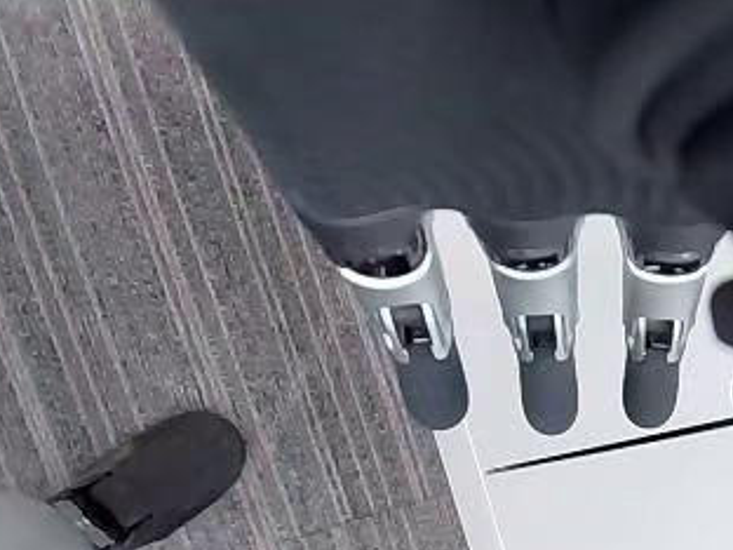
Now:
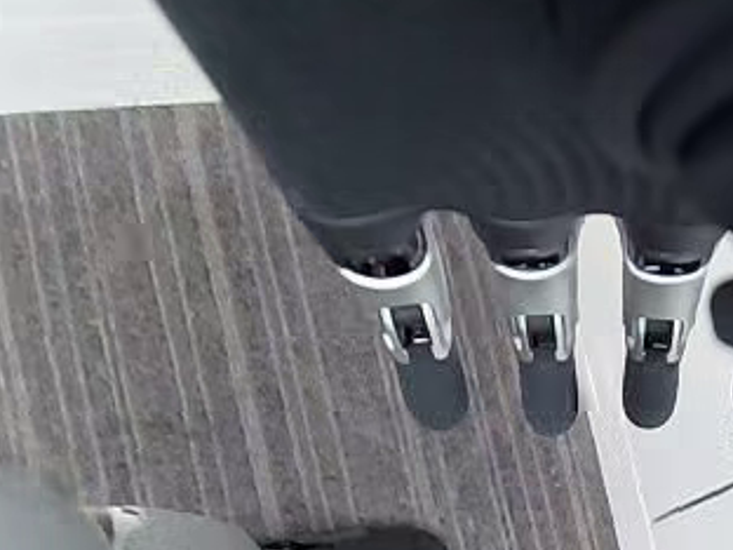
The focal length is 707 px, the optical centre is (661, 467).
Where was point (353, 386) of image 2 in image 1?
[140, 331]
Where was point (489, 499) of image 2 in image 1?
[311, 449]
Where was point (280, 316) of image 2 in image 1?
[40, 254]
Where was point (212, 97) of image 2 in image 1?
out of view
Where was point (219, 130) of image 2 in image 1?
out of view
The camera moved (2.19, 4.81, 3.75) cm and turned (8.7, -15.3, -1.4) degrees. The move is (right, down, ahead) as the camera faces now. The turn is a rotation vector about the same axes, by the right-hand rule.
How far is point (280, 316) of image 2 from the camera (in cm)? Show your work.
Match in image 1: (40, 254)
Lens distortion: small
Without the rotation = (40, 254) rotated by (-8.7, 15.3, 1.4) degrees = (332, 382)
Disparity in y = 382 - 316 = 66 px
Pixels from centre = 382 - 467 = -85 px
Depth = (focal length * move down - pixels from centre * move ahead) / disparity = (707 * 4.81 - (-85) * 3.75) / 66 = (3400.67 - (-318.75)) / 66 = 3719.42 / 66 = 56.4 cm
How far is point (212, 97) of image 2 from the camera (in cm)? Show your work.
Match in image 1: out of view, so can't triangulate
Estimated depth ~ 54.4 cm
